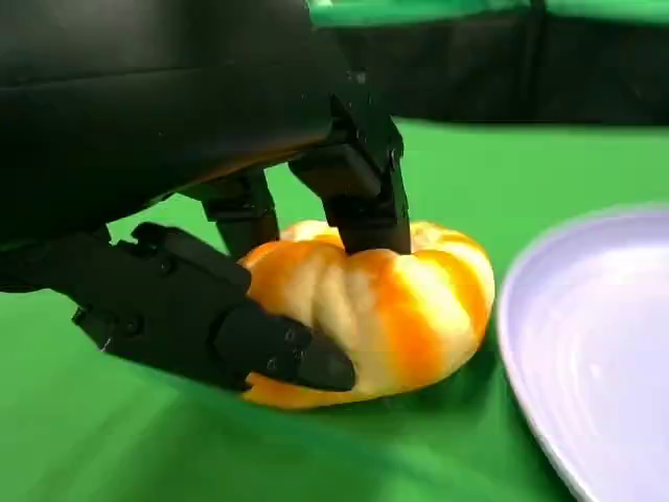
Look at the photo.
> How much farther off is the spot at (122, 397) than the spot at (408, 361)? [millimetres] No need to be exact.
34
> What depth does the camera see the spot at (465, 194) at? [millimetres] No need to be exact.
285
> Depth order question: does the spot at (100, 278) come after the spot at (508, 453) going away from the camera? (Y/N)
N
